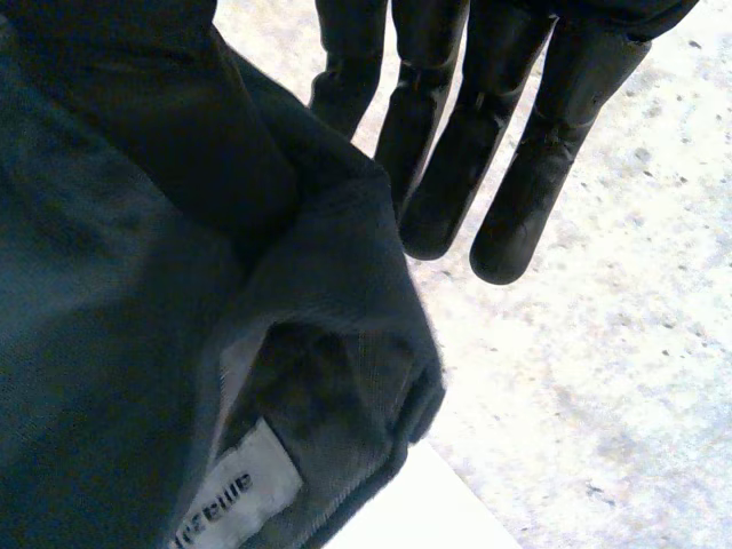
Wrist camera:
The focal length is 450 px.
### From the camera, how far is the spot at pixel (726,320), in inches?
17.3 in.

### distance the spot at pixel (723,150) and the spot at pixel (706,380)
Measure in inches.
9.1 in.

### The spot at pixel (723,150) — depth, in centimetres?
44.6 cm.

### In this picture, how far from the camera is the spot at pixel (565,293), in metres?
0.497 m.

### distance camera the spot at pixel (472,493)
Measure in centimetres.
52.5 cm.

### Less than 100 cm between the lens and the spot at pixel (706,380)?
Yes.

